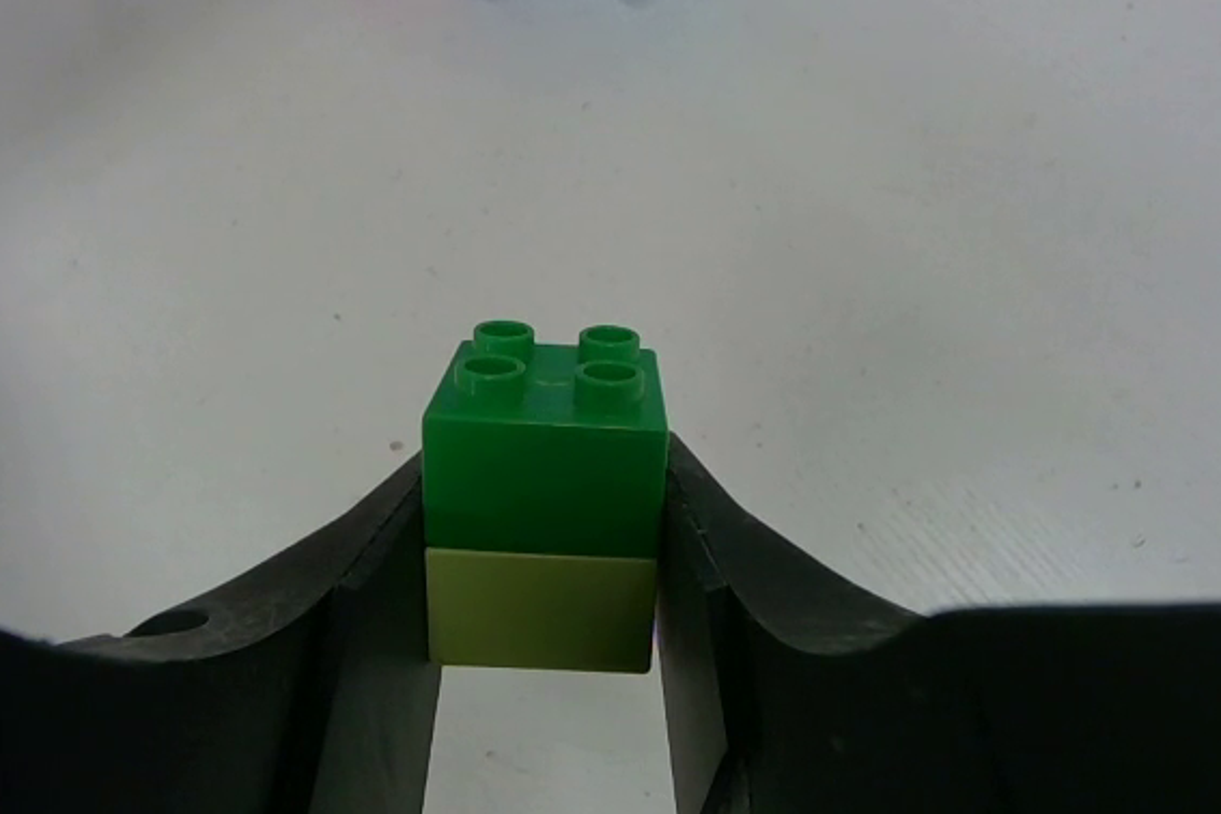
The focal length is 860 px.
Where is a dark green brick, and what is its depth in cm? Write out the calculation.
Pixel: (548, 448)
Endpoints: (425, 434), (666, 445)
Apparent size = sqrt((666 - 425)**2 + (445 - 434)**2) = 241 px
Physical size ~ 3.1 cm
Distance from the camera = focal length * physical size / apparent size = 860 * 3.1 / 241 = 11.1 cm
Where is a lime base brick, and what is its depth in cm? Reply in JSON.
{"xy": [541, 610], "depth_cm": 11.7}
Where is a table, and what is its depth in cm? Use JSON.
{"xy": [924, 212], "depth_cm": 33.0}
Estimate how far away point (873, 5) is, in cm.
36.9
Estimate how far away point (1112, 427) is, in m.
0.287
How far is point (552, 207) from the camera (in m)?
0.374
